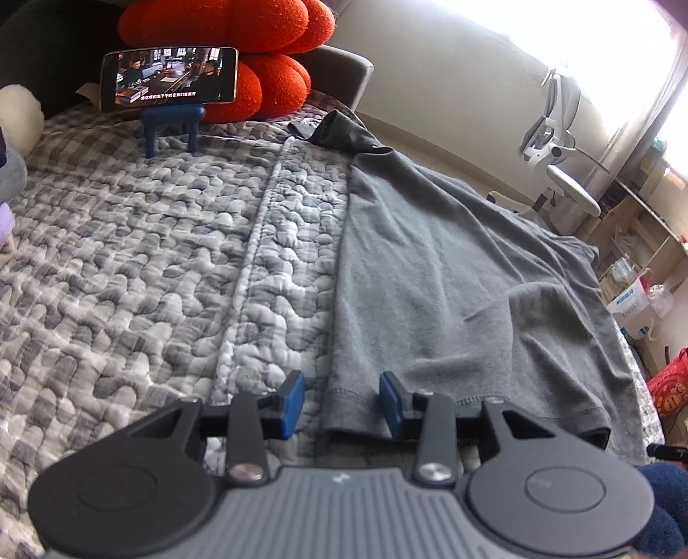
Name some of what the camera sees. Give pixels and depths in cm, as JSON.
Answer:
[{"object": "blue stand", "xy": [173, 115], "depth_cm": 27.3}, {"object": "white office chair", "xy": [559, 171], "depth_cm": 133.6}, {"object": "red bobble cushion", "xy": [224, 38], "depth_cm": 31.0}, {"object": "grey T-shirt", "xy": [430, 257], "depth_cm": 28.7}, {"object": "grey-and-white quilted bedcover", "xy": [128, 267], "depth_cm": 19.9}]

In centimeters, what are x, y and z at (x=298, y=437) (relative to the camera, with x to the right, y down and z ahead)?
(-2.1, 6.8, 15.2)

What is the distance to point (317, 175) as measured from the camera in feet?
1.09

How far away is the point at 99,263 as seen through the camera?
19.1 cm

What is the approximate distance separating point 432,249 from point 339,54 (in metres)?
0.54

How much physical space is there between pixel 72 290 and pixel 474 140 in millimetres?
2393

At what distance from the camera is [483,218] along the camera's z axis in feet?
1.37

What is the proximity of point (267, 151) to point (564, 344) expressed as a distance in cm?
40.9

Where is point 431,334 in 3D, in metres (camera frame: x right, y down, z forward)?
(0.064, 0.023, 0.219)

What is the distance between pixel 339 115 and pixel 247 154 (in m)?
0.12

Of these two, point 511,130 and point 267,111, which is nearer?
point 267,111

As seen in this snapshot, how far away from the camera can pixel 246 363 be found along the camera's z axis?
171 mm

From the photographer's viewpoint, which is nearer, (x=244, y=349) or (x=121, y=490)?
(x=121, y=490)

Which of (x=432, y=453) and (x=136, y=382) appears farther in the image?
(x=136, y=382)

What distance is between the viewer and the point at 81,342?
0.15 m

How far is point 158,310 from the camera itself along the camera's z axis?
18.6cm

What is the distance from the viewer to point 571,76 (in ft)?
3.14

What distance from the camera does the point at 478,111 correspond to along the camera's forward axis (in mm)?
1779
